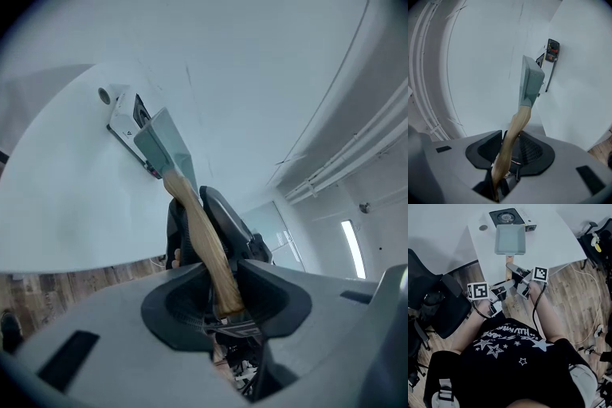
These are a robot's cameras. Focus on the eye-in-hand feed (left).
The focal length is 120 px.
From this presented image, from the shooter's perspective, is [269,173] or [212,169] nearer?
[212,169]

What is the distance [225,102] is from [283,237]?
3002 mm

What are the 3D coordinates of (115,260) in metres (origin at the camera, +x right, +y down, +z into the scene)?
(-0.182, 0.113, 0.210)

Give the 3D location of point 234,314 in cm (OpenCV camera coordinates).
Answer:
(2.3, 9.6, 8.0)

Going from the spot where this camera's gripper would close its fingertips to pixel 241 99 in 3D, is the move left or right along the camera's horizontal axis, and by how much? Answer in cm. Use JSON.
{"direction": "right", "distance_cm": 16.9}

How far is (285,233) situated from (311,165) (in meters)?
1.729

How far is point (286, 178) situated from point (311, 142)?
125.2cm

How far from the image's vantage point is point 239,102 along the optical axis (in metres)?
0.565

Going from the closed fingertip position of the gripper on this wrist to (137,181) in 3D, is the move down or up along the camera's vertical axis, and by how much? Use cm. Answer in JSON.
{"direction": "up", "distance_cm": 13.5}

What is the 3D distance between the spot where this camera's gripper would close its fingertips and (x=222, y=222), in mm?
37

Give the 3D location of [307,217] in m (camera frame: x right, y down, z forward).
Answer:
(2.588, 0.339, 2.361)

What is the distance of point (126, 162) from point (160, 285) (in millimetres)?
431

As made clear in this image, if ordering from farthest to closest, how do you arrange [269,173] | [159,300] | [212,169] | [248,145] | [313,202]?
[313,202] → [269,173] → [212,169] → [248,145] → [159,300]

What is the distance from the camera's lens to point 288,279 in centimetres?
5.8

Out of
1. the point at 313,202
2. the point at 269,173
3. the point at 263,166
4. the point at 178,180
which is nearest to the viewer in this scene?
the point at 178,180

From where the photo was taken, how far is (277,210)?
2.635 m

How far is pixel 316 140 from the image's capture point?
1.142 metres

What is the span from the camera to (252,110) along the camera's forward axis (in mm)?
634

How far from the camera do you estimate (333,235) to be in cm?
193.6

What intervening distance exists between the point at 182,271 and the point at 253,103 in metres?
0.903

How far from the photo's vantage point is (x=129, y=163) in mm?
390

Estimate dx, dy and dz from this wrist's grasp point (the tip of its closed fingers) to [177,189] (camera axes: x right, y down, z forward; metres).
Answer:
(-0.052, -0.068, 0.015)

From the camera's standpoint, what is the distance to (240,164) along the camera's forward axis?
1.240m

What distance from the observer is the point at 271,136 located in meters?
0.917

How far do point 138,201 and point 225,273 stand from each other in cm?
38.0

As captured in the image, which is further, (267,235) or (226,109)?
(267,235)

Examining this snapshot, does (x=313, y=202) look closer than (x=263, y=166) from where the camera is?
No
